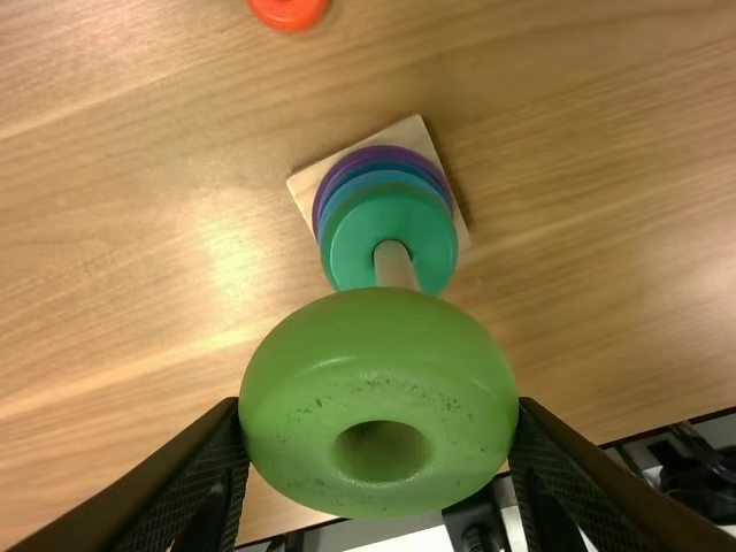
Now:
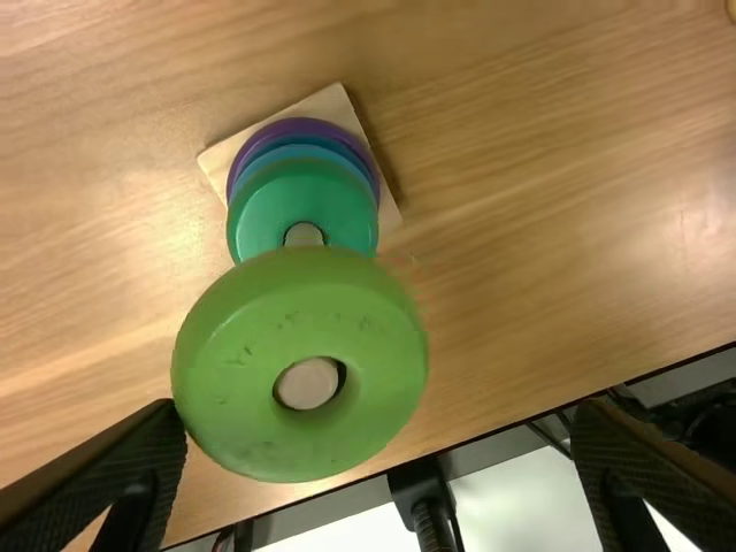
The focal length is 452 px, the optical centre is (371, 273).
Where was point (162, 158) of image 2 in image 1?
[254, 178]
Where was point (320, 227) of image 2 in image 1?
[405, 244]
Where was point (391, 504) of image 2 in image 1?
[442, 527]
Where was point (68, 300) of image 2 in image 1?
[160, 304]
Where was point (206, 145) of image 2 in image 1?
[294, 168]
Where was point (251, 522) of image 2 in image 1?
[301, 535]
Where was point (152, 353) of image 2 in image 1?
[229, 358]
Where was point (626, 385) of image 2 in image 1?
[691, 423]
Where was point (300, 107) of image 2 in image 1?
[382, 136]
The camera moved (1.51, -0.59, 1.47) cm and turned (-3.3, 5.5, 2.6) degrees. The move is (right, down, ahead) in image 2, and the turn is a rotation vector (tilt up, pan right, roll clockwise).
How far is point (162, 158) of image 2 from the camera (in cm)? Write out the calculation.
Same point in image 1: (254, 178)
Lens distortion: small
Without the rotation = (254, 178) rotated by (3.3, -5.5, -2.6) degrees = (199, 154)
Parallax in x = 199 − 162 = 37 px
Pixels from centre = 199 − 371 = -172 px
Depth = (focal length × move right − pixels from centre × move ahead) ÷ parallax = (452 × 1.51 − (-172) × 1.47) ÷ 37 = (682.52 − (-252.84)) ÷ 37 = 935.36 ÷ 37 = 25.3 cm
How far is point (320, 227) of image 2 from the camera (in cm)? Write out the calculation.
Same point in image 1: (405, 244)
Lens distortion: small
Without the rotation = (405, 244) rotated by (3.3, -5.5, -2.6) degrees = (360, 217)
Parallax in x = 360 − 320 = 40 px
Pixels from centre = 360 − 371 = -11 px
Depth = (focal length × move right − pixels from centre × move ahead) ÷ parallax = (452 × 1.51 − (-11) × 1.47) ÷ 40 = (682.52 − (-16.17)) ÷ 40 = 698.69 ÷ 40 = 17.5 cm
